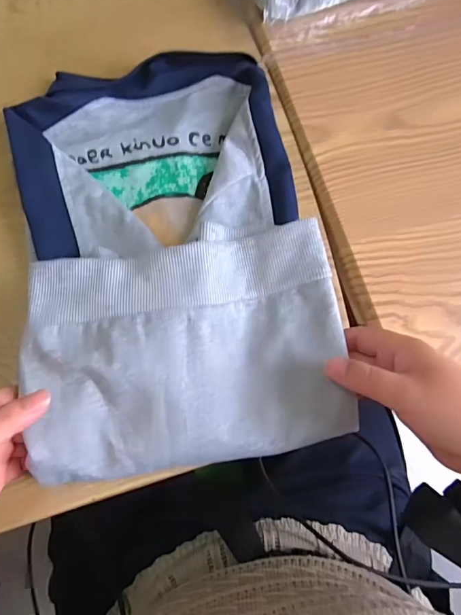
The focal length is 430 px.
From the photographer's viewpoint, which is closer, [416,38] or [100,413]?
[100,413]

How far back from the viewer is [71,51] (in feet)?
1.376

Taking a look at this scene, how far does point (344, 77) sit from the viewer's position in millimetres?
427

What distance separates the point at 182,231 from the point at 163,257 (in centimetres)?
6.6

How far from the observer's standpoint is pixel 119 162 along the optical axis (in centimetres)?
37.6

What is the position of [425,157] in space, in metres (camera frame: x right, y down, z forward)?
(0.180, -0.138, 0.411)

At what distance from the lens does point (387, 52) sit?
1.434 feet

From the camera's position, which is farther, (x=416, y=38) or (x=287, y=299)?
(x=416, y=38)

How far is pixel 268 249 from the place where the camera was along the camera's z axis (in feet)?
1.073

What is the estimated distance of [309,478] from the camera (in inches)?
20.41

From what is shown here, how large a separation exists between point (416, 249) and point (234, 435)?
223 millimetres

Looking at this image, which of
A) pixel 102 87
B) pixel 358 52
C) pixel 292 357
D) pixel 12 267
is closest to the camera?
pixel 292 357

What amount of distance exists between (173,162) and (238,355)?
17.9cm

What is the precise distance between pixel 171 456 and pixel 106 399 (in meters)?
0.059

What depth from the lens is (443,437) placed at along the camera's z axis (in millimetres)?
255

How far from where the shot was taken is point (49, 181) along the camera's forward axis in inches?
13.52

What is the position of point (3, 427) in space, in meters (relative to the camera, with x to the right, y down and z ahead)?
(-0.129, 0.068, 0.239)

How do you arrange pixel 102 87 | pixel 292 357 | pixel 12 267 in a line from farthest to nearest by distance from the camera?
pixel 102 87, pixel 12 267, pixel 292 357

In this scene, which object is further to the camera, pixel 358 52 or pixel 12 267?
pixel 358 52

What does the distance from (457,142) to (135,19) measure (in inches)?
13.15

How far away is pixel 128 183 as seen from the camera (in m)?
0.373

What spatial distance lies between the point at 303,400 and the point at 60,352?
17.5cm

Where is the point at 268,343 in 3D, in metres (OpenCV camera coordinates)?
(0.027, 0.027, 0.322)
